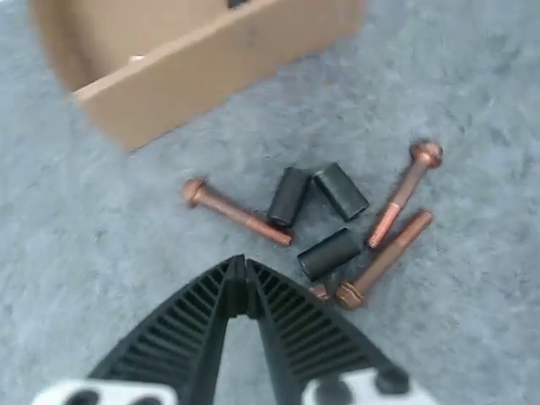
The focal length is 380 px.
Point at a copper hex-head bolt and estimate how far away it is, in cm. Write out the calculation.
Position in the image: (351, 293)
Opposite edges: (340, 305), (421, 210)
Size in the image = √((421 − 340)² + (305 − 210)²) = 125 px
True size ≈ 7.6 cm
Distance = focal length × true size / size in the image = 380 × 7.6 / 125 = 23.1 cm
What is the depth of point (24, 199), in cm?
26.1
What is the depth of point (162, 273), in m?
0.239
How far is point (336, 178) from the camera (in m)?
0.230
